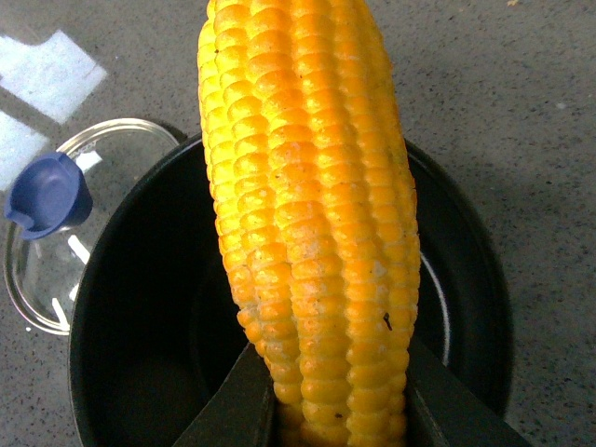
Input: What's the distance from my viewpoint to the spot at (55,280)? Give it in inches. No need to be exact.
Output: 11 in from the camera.
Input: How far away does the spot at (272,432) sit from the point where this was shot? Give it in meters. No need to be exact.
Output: The camera is 0.07 m from the spot at (272,432).
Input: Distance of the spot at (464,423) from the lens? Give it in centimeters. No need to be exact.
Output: Around 6 cm.
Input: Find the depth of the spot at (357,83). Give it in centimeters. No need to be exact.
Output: 8 cm or so.
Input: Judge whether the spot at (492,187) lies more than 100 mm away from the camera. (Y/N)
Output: Y
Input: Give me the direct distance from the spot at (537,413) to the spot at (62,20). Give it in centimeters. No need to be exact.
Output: About 51 cm.
